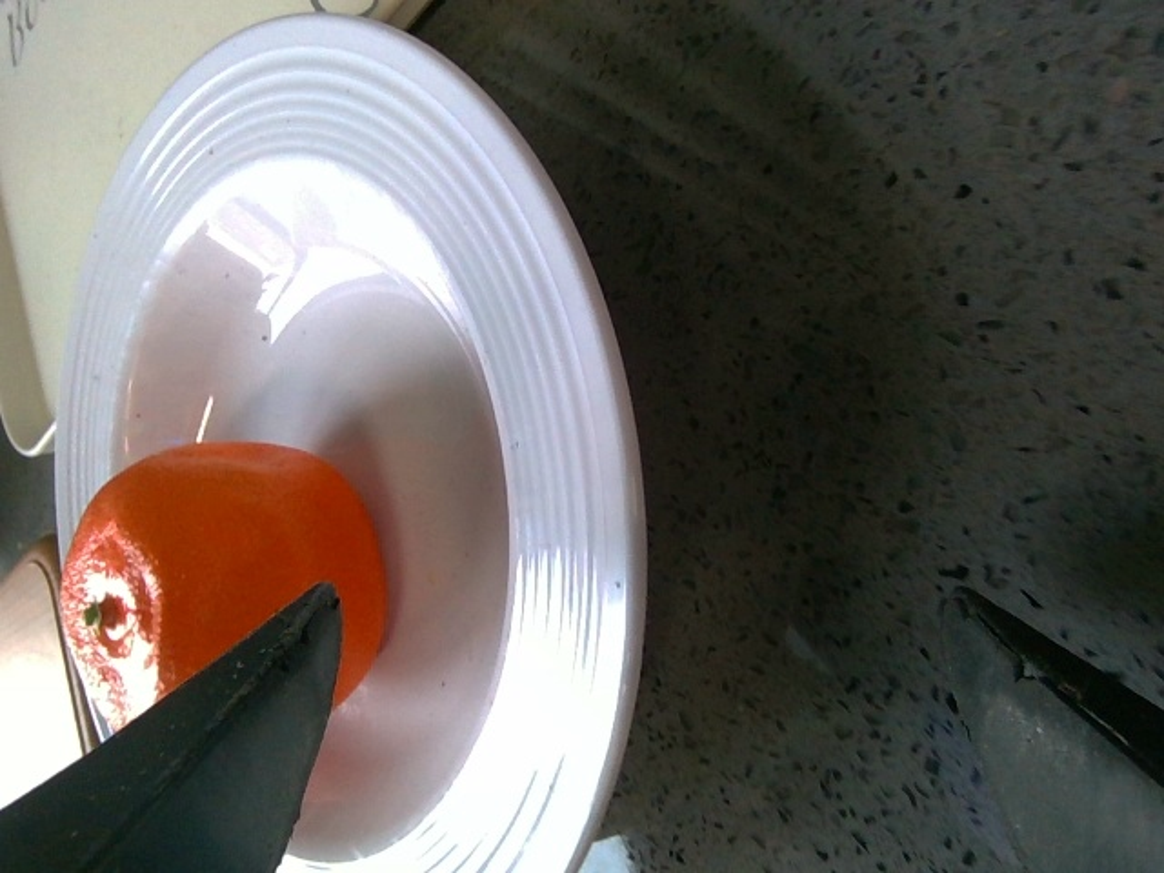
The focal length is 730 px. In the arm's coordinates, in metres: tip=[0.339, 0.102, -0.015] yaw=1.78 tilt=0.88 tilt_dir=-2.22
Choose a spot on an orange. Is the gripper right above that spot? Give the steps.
Orange: at (204, 537)
Where the gripper would land: (760, 588)
Error right in the image ≈ -0.093 m
Error up in the image ≈ 0.006 m
Image right, in the arm's axes = (cos(yaw), sin(yaw)) = (cos(1.78), sin(1.78)) = (-0.208, 0.978)
Image up, in the arm's axes = (-sin(yaw), cos(yaw)) = (-0.978, -0.208)
Move = error right × image right + error up × image up = -0.093 × (-0.208, 0.978) + 0.006 × (-0.978, -0.208) = (0.013, -0.092) m
Target = tip + move = (0.339, 0.102) + (0.013, -0.092) = (0.352, 0.010) m
Distance to move = √(0.013² + (-0.092)²) = 0.093 m
Lined up (within 0.02 m)? 0.093 ≥ 0.02, so no
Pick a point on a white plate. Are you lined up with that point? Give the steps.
White plate: at (337, 268)
Where the gripper would land: (760, 588)
Error right in the image ≈ -0.103 m
Error up in the image ≈ 0.074 m
Image right, in the arm's axes = (cos(yaw), sin(yaw)) = (cos(1.78), sin(1.78)) = (-0.208, 0.978)
Image up, in the arm's axes = (-sin(yaw), cos(yaw)) = (-0.978, -0.208)
Move = error right × image right + error up × image up = -0.103 × (-0.208, 0.978) + 0.074 × (-0.978, -0.208) = (-0.051, -0.116) m
Target = tip + move = (0.339, 0.102) + (-0.051, -0.116) = (0.288, -0.014) m
Distance to move = √((-0.051)² + (-0.116)²) = 0.127 m
Lined up (within 0.02 m)? 0.127 ≥ 0.02, so no
